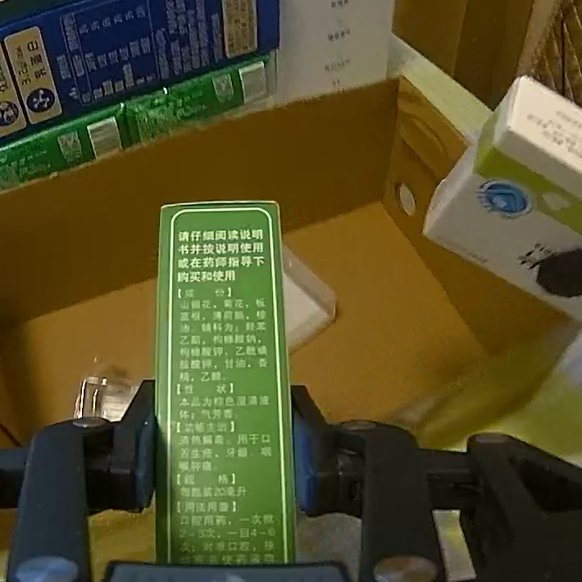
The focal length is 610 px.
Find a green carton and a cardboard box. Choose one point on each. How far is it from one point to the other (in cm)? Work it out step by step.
Green carton: at (223, 368), depth ≈ 13.0 cm
Cardboard box: at (45, 68), depth ≈ 40.4 cm
Gap across the image ≈ 19.9 cm
Depth gap = 40.4 − 13.0 = 27.4 cm
Total distance = √(gap across the image² + depth gap²) = √(19.9² + 27.4²) = 33.9 cm
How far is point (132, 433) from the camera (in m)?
0.113
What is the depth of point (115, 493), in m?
0.101
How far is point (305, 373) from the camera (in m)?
0.411
